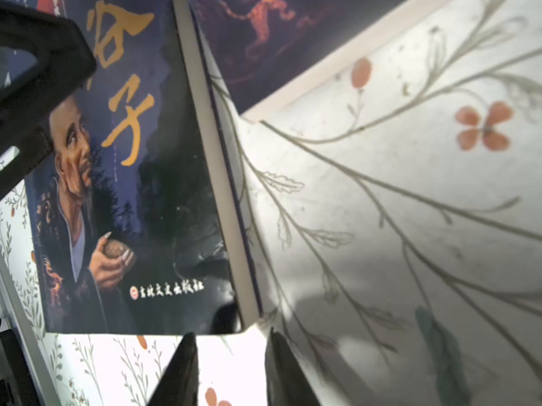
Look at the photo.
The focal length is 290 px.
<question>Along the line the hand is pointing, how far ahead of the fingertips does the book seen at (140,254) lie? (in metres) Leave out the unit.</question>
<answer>0.03</answer>
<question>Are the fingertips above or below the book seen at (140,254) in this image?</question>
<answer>below</answer>
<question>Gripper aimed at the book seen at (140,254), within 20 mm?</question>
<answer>nope</answer>
